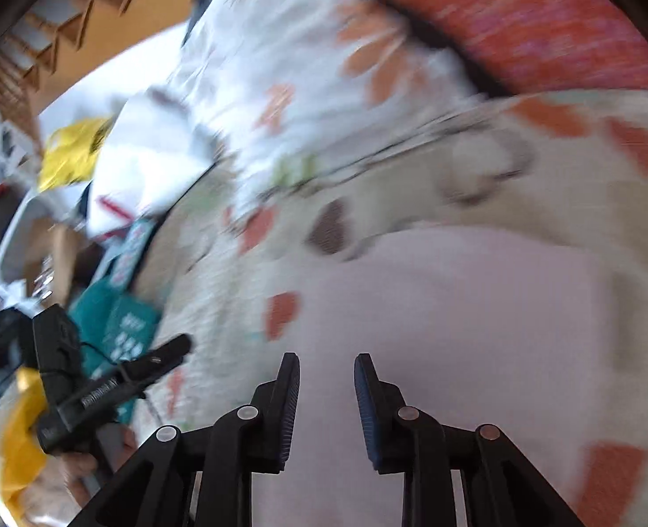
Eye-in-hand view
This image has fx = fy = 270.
<question>Tell me how far into the scene the surface at (207, 325) sits, measured from the camera.
Options: 19.3 cm | 83.2 cm | 40.1 cm</question>
<answer>40.1 cm</answer>
<question>What's the depth to the surface at (177, 132)?
Options: 36.2 cm | 56.1 cm</question>
<answer>56.1 cm</answer>
<question>how far the surface at (190, 317) from the surface at (436, 220)
Options: 43.7 cm | 23.7 cm | 80.6 cm | 12.9 cm</question>
<answer>43.7 cm</answer>
<question>For the surface at (239, 334) and the surface at (423, 152), whose distance to the camera is larger?
Options: the surface at (239, 334) | the surface at (423, 152)</question>
<answer>the surface at (239, 334)</answer>
<question>depth from camera for the surface at (190, 317)
Options: 45.5 cm | 95.4 cm</question>
<answer>45.5 cm</answer>
<question>Please report the distance between the lens and the surface at (436, 220).
Options: 23.4 cm | 13.0 cm | 42.3 cm | 76.2 cm</question>
<answer>23.4 cm</answer>
<question>What's the depth to the surface at (508, 129)?
Options: 58.2 cm | 21.5 cm | 95.7 cm | 35.4 cm</question>
<answer>21.5 cm</answer>
<question>Estimate how far the surface at (423, 152) lies from the surface at (239, 334) in the physical scene.
Options: 32.8 cm | 18.0 cm | 9.9 cm</question>
<answer>32.8 cm</answer>
